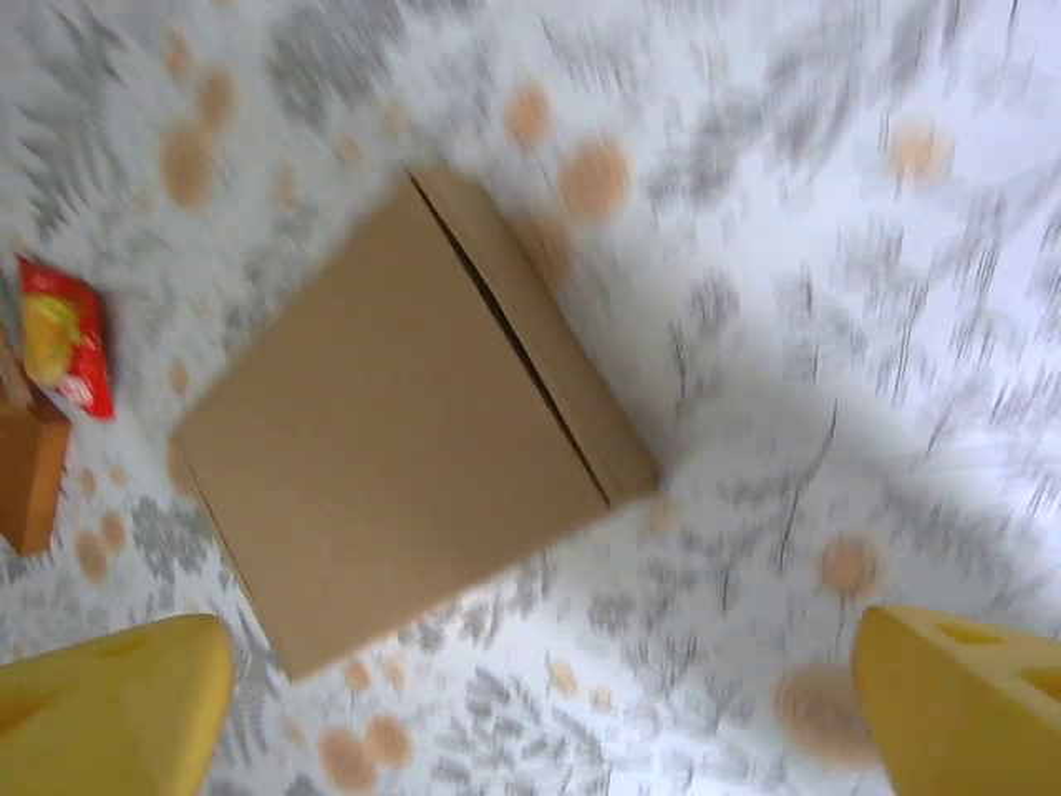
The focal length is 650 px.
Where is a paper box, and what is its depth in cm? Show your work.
Position in the image: (400, 415)
Edges: (313, 276), (479, 582)
Size in pixels = sqrt((479 - 313)**2 + (582 - 276)**2) = 348 px
Real size ~ 13.5 cm
Distance from the camera = focal length * real size / size in pixels = 650 * 13.5 / 348 = 25.2 cm
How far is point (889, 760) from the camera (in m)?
0.087
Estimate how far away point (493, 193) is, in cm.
26.1
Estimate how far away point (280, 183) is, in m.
0.317
